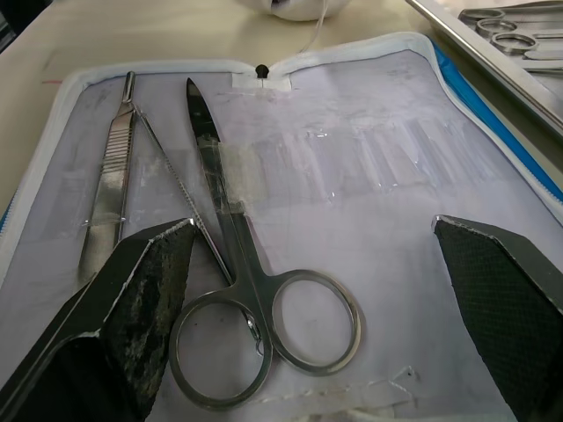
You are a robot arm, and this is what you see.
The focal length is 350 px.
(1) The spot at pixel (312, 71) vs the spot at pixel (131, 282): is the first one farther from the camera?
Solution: Yes
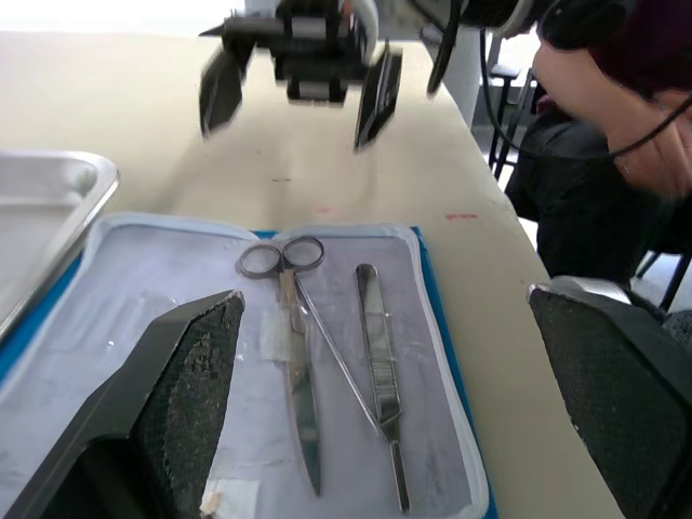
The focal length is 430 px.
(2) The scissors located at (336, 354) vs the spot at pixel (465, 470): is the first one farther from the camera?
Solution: Yes
